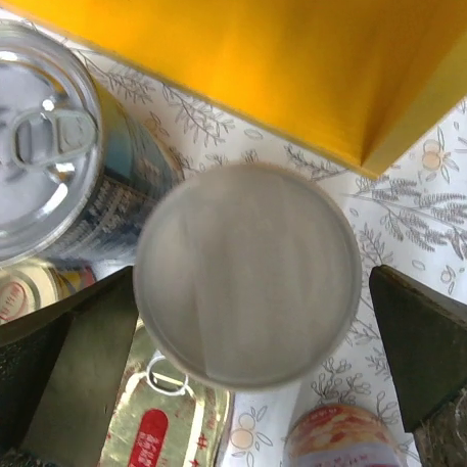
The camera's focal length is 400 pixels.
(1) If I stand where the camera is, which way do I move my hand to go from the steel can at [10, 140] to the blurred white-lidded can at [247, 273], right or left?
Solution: Right.
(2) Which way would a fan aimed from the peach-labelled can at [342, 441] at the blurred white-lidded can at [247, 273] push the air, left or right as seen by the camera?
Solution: Left.
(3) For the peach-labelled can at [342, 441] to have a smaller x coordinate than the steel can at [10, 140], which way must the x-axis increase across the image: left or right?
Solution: Left.
